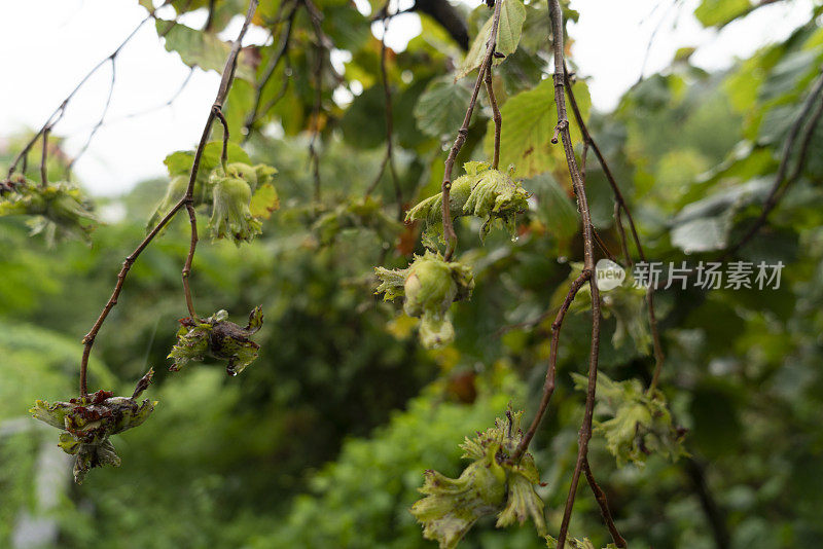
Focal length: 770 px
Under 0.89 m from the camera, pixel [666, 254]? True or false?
true

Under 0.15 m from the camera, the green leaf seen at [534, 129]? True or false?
false

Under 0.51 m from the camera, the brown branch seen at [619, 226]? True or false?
true

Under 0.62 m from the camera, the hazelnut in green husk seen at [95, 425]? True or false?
true

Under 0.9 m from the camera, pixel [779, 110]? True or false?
true

